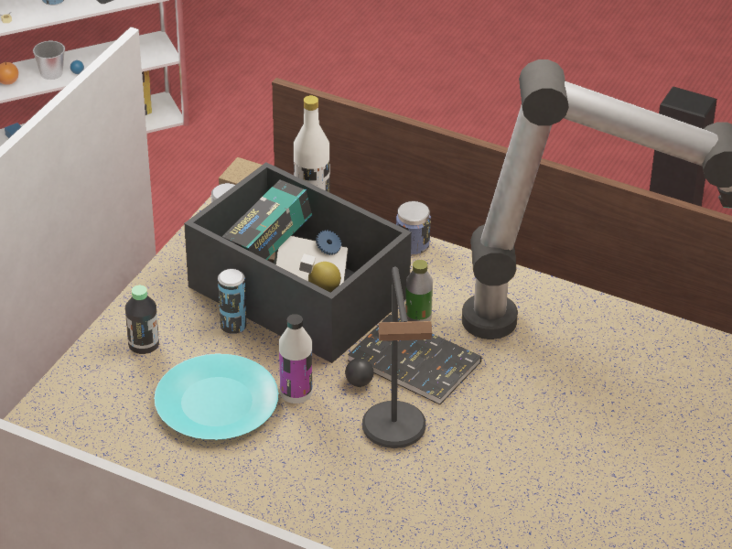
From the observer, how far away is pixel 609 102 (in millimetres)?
3754

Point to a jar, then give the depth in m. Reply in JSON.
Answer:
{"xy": [415, 224], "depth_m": 4.230}

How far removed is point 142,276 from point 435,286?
61.2 centimetres

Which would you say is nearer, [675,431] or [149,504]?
[149,504]

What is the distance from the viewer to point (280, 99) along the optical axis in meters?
4.589

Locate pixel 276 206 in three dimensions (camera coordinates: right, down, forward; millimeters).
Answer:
(-182, -139, 4121)

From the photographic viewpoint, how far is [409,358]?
4015 mm

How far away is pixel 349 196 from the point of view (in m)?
4.667

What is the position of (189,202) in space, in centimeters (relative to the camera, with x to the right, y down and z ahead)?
(-49.4, -20.1, 567.3)

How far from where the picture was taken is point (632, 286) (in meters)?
4.426

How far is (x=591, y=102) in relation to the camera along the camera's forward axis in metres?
3.741

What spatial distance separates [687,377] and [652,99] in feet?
7.239

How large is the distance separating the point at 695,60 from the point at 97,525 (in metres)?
3.234

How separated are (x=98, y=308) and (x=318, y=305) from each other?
0.848 meters

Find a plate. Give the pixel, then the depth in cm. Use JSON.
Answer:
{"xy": [216, 396], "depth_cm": 394.4}

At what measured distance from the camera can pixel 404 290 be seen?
13.633 ft

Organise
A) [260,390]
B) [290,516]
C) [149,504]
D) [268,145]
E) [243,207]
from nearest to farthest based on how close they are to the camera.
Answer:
[149,504], [290,516], [260,390], [243,207], [268,145]

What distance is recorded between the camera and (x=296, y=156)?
13.999 feet

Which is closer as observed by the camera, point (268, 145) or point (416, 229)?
point (416, 229)
